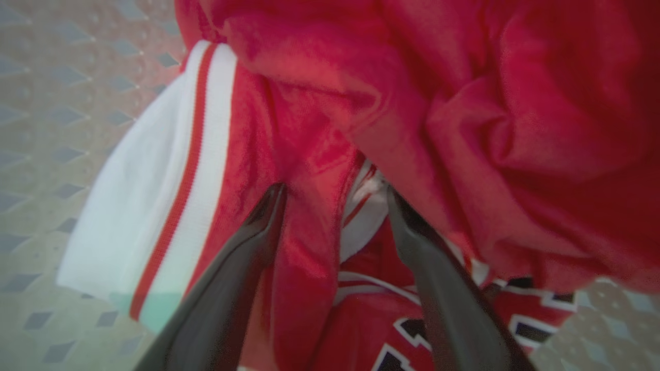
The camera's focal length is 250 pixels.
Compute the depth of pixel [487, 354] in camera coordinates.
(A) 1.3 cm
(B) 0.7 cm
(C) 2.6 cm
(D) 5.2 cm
(D)

